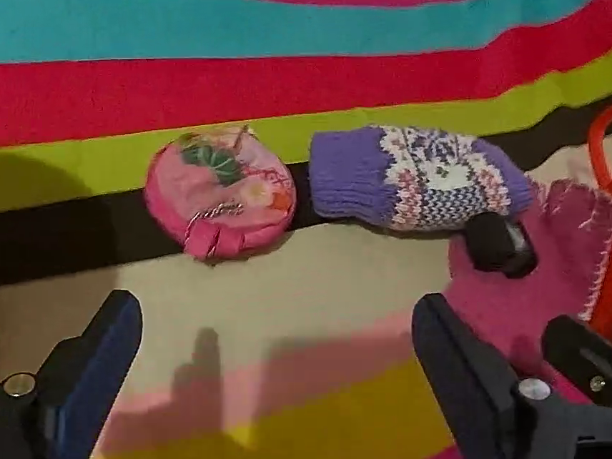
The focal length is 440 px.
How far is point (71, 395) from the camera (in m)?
0.070
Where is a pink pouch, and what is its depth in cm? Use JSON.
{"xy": [220, 194], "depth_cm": 20.6}
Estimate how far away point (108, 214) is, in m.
0.208
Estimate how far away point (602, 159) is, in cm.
25.2
